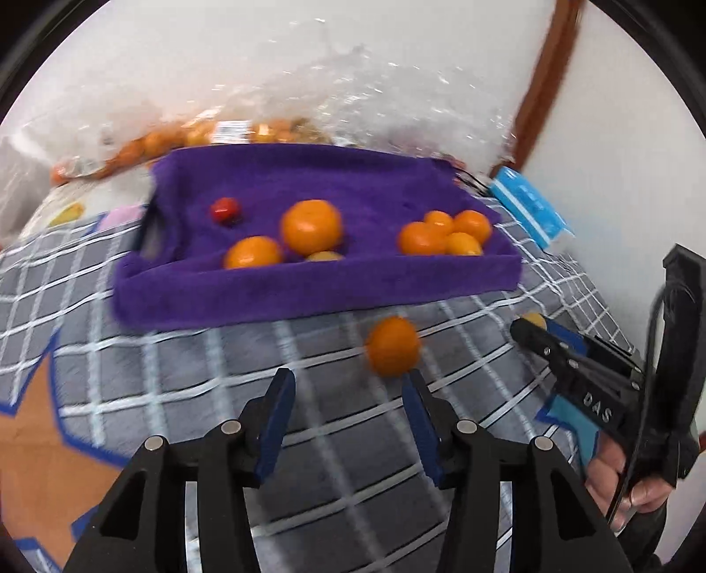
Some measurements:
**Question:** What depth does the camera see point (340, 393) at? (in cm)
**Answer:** 14.1 cm

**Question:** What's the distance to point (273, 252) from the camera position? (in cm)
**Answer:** 15.3 cm

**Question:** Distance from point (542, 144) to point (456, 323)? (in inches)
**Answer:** 25.1 in

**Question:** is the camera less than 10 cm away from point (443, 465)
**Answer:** yep

